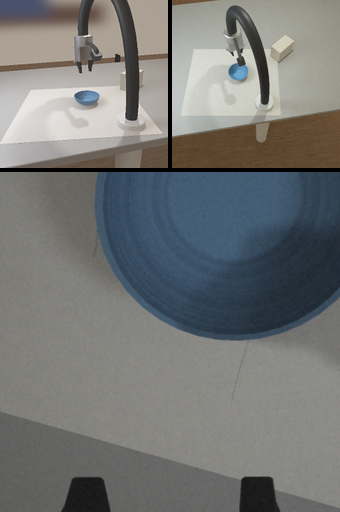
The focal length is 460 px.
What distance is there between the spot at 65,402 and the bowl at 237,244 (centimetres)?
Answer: 13.9
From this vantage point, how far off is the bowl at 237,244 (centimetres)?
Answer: 20.4
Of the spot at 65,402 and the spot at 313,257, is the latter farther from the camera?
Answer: No.
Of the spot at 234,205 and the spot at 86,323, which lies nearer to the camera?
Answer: spot at 234,205
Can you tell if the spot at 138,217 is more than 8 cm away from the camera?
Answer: Yes.
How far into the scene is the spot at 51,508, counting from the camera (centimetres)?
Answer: 33.5
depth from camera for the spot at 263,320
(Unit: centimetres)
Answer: 19.8
